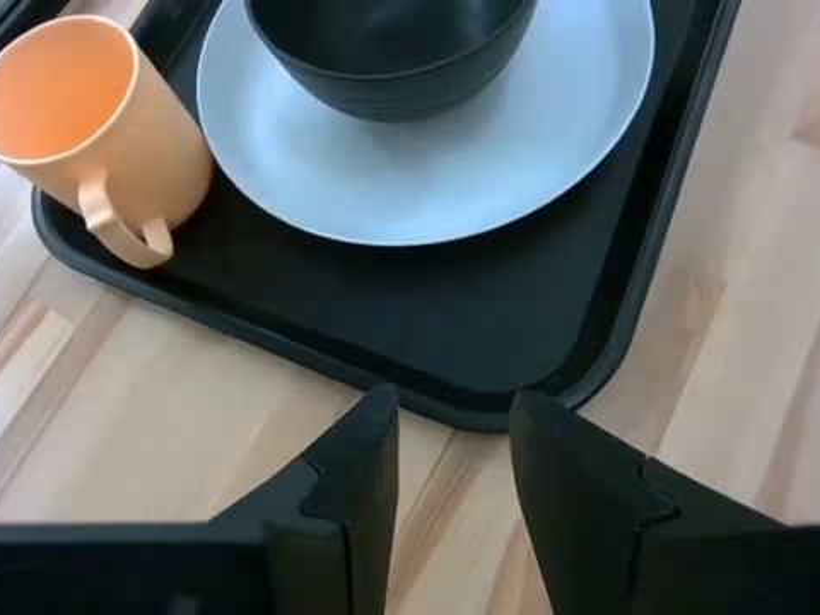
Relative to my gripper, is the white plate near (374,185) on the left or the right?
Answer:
left
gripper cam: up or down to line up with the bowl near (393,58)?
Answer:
up
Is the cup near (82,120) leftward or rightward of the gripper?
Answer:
left
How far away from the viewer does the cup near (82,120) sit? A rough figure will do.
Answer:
0.29 m
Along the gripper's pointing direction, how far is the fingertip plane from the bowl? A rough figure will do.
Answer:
0.26 m
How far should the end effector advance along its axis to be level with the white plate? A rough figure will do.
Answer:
0.22 m
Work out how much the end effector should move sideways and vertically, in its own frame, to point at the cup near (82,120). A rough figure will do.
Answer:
left 0.18 m / up 0.05 m
